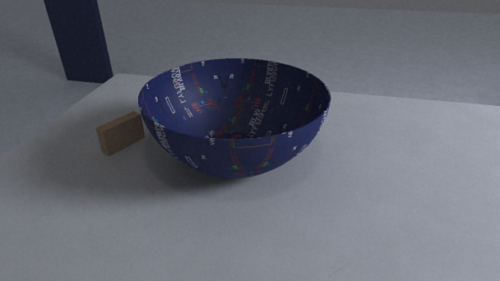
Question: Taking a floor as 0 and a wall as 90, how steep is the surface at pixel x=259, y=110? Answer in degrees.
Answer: 47 deg

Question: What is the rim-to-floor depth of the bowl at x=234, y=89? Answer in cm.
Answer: 10 centimetres

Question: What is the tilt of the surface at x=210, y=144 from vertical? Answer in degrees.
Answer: 5 deg

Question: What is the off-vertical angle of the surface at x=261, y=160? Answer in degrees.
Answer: 23 deg

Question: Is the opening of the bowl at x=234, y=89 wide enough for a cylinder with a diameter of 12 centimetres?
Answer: Yes

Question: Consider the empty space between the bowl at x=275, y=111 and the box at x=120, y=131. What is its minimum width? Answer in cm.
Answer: 4 centimetres

